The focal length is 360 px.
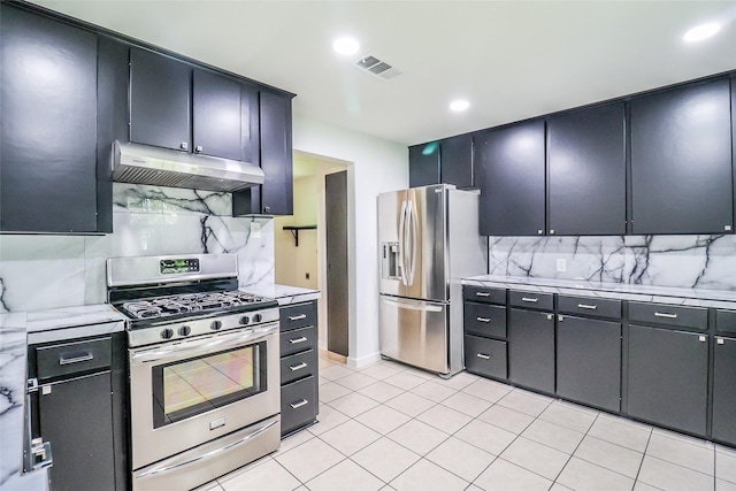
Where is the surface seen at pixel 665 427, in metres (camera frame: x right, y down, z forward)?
(2.10, 1.28, 2.56)

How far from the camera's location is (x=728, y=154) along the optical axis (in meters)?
2.54

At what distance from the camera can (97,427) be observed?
1708mm

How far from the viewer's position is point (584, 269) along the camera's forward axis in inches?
134

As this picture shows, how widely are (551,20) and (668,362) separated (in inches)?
94.0

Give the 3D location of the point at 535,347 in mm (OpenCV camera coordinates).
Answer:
(1461, 894, 3164)

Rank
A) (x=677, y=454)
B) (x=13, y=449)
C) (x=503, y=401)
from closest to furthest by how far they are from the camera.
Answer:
(x=13, y=449) < (x=677, y=454) < (x=503, y=401)

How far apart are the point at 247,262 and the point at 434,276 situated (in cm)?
174

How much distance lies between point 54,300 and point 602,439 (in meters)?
3.52

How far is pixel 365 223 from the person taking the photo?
3936mm

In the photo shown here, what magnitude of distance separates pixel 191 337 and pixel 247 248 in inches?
42.6

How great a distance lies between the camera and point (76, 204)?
6.33 ft

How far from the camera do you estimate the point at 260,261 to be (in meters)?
2.99

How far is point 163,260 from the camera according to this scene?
94.3 inches

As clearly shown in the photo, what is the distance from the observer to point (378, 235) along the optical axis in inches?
158

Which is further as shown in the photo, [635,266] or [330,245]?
[330,245]

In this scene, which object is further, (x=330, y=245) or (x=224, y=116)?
(x=330, y=245)

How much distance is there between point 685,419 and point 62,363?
3.68 m

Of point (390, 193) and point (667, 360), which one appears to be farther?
point (390, 193)

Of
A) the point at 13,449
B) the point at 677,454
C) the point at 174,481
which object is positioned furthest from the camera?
the point at 677,454

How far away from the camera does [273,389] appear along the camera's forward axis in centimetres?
232

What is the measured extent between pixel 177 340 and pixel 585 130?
3.48 metres

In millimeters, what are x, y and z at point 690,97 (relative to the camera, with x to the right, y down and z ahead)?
(2367, -1089, 2658)
